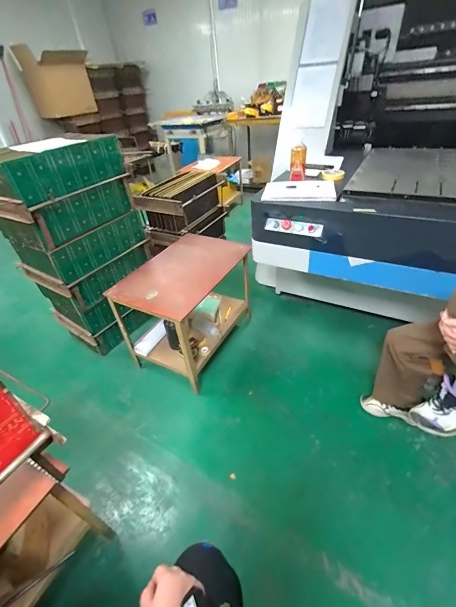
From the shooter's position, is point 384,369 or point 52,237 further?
point 52,237

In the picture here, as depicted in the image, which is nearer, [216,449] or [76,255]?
[216,449]

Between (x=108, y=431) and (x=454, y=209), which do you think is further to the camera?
(x=108, y=431)

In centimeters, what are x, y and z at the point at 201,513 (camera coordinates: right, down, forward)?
(-9.5, 75.4, 103.4)

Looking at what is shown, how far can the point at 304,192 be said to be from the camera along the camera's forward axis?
124.3cm

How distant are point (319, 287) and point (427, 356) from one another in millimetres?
828

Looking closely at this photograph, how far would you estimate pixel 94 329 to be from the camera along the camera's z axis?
5.152 feet

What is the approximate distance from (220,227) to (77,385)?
4.777ft

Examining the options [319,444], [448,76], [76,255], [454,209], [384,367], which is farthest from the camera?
[448,76]

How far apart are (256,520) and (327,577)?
0.255 meters

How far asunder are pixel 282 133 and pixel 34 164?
1.406 meters

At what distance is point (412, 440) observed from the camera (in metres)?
1.174

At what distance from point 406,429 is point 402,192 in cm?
97.1

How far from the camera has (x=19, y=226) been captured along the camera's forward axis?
1209 millimetres

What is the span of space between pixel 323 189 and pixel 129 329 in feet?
4.565

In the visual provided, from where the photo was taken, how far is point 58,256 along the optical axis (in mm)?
1246

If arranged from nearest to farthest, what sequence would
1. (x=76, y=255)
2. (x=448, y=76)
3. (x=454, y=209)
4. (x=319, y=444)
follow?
(x=454, y=209) < (x=319, y=444) < (x=76, y=255) < (x=448, y=76)

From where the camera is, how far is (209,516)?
102.6 centimetres

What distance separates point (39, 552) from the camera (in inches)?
30.68

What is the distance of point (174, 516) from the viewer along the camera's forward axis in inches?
40.98

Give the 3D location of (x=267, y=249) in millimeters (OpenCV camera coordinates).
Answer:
(175, -240, 1292)

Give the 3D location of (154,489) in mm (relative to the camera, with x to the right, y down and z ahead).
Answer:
(-286, 721, 1118)

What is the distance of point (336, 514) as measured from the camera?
100.3 centimetres
